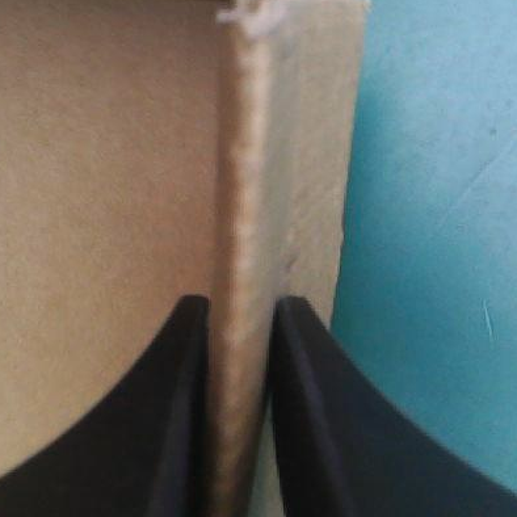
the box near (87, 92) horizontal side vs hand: left
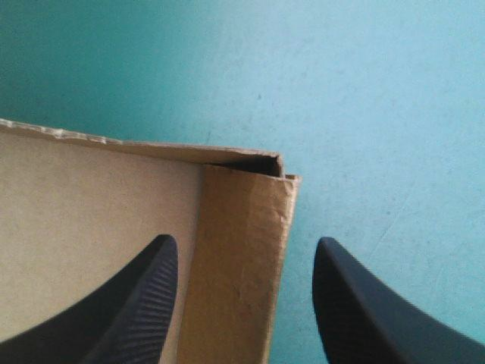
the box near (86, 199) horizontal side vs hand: left
